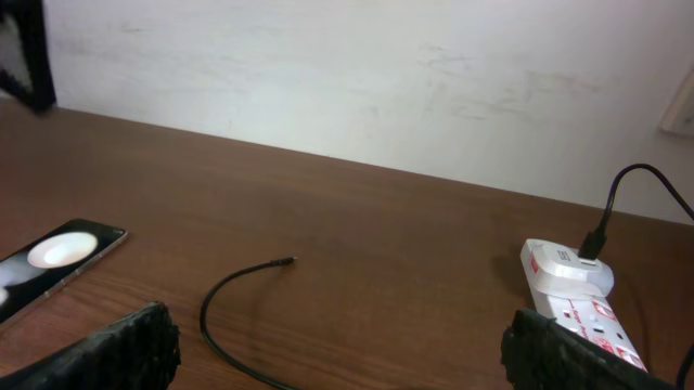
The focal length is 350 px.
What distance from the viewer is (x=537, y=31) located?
494 millimetres

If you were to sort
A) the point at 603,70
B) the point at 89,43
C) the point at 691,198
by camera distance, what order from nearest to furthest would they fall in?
the point at 603,70, the point at 691,198, the point at 89,43

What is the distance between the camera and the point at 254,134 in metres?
0.664

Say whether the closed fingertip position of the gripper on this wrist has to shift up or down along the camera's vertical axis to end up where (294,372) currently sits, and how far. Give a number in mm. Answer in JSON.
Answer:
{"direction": "down", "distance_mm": 102}

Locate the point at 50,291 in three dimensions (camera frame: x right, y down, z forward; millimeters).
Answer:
(-259, 87, 307)

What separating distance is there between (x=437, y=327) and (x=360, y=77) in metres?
0.407

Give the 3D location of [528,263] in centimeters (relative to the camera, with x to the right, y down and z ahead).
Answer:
(19.6, 7.4, 37.1)

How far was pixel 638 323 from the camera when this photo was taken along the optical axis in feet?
1.167

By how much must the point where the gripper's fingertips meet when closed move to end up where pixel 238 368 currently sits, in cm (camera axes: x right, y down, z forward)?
(-8.0, 9.8, 17.1)

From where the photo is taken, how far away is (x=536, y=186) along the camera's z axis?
0.593 metres

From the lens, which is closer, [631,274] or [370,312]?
[370,312]

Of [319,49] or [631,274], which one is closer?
[631,274]

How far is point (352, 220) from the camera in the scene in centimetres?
47.2

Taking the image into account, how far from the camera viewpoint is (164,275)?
1.125ft

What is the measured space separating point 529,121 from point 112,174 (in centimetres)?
63.6

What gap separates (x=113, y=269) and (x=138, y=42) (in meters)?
0.473

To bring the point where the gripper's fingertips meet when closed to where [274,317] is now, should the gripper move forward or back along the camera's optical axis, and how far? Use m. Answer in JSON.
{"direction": "forward", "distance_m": 0.218}

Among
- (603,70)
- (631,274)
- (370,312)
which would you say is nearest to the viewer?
(370,312)

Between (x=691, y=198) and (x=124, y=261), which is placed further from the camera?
(x=691, y=198)

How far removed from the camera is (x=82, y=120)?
2.226 ft

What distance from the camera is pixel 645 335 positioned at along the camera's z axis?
34.2 centimetres

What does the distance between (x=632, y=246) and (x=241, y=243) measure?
1.733 feet

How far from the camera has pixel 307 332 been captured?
0.304 m

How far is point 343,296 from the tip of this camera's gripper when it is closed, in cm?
25.9

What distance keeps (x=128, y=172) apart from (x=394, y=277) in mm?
416

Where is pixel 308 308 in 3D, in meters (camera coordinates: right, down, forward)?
(-0.033, 0.106, 0.327)

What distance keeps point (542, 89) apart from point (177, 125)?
2.125ft
